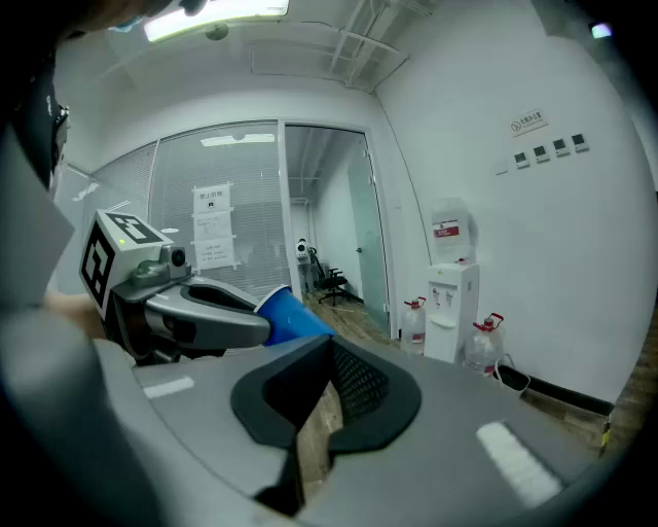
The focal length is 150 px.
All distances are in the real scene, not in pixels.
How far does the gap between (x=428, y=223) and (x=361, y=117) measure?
1448 mm

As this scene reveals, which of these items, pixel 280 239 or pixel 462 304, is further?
pixel 280 239

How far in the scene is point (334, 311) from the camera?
2.685m

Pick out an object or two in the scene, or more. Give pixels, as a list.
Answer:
- cup (292, 317)

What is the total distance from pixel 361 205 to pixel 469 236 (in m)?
1.366

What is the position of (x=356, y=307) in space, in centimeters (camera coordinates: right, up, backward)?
(44.3, -85.4, -271.8)

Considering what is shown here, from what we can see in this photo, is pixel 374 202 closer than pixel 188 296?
No

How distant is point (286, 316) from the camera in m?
0.134

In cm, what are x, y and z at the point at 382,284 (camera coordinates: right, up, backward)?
(55.6, -26.8, -162.7)

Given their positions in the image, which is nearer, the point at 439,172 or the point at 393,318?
the point at 439,172

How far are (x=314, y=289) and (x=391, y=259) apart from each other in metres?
2.678

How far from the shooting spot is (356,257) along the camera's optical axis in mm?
2764

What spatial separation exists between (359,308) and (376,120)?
279.8 cm

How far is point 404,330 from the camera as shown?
4.306 feet

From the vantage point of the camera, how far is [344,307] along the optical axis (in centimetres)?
280.8

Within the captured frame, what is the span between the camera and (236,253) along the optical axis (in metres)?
1.102

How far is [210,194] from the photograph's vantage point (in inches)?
40.10

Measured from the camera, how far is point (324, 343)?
98 mm
